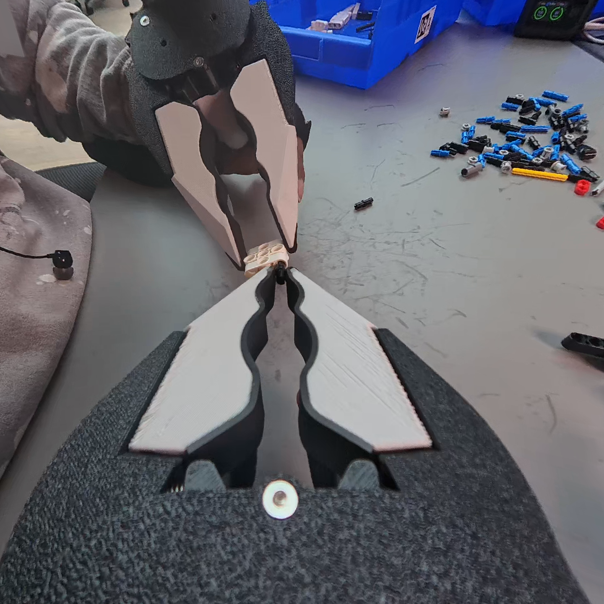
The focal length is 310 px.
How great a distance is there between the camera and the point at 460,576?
0.04 m

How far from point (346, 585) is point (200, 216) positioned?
0.17m

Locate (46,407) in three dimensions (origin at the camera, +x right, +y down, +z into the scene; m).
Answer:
(-0.156, 0.064, 0.178)

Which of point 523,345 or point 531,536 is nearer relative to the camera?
point 531,536

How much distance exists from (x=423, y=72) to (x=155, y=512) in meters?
0.51

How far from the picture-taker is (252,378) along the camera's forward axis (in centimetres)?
7.8

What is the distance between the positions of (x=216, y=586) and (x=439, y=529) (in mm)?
34

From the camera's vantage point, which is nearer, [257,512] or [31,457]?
[257,512]

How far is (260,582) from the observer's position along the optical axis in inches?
1.68

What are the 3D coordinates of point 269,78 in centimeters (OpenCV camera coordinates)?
(-1.8, -12.0, 16.4)

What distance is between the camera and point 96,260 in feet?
0.80

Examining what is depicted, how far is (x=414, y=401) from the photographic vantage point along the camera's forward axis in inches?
2.97

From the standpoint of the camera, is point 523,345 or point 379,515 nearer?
point 379,515

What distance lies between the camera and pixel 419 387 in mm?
79

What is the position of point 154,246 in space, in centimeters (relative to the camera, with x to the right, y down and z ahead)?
(-12.4, -4.6, 25.0)

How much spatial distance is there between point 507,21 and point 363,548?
675 mm

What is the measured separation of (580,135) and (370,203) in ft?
0.71

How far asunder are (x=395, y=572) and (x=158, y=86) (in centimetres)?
22.6

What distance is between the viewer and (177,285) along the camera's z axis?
22.7cm

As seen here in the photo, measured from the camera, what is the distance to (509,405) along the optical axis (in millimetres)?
172

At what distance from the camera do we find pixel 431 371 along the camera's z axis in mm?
84
